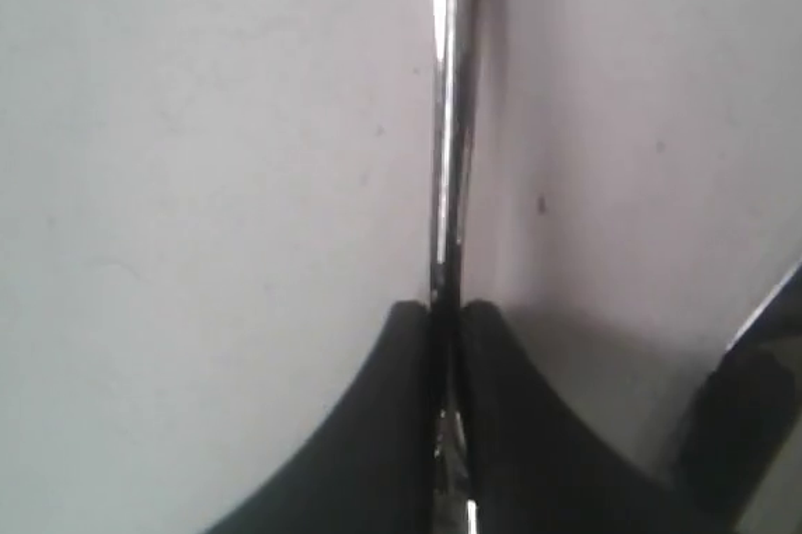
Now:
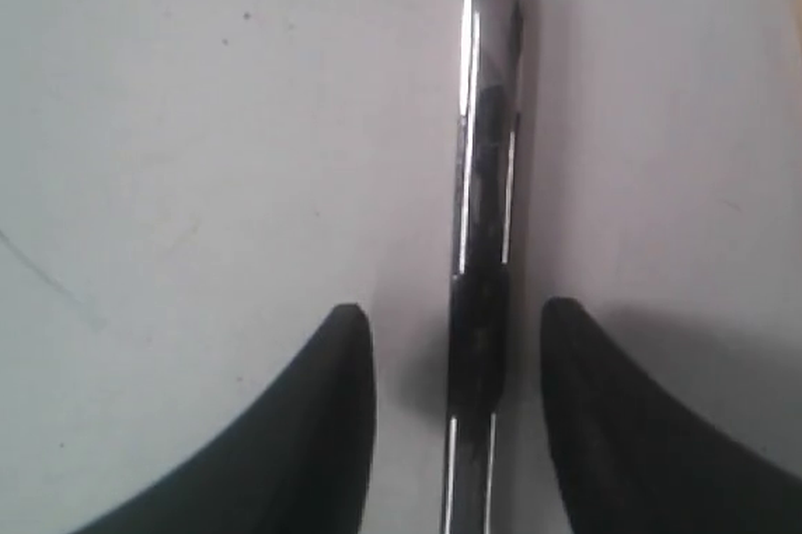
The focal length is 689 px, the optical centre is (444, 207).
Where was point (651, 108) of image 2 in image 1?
out of view
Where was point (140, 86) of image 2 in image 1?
out of view
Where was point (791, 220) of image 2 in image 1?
out of view
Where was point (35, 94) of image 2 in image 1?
out of view
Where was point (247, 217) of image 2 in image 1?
out of view
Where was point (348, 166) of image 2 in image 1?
out of view
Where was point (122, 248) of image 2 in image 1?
out of view
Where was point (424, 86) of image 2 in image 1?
out of view
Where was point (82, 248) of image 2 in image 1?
out of view
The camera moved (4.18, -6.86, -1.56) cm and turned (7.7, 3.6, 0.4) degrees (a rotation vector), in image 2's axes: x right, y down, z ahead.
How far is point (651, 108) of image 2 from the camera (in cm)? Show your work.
In image 1: out of view, so can't triangulate
Depth by eye: about 12.7 cm
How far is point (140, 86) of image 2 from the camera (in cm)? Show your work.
In image 1: out of view, so can't triangulate
Depth by eye: about 13.5 cm
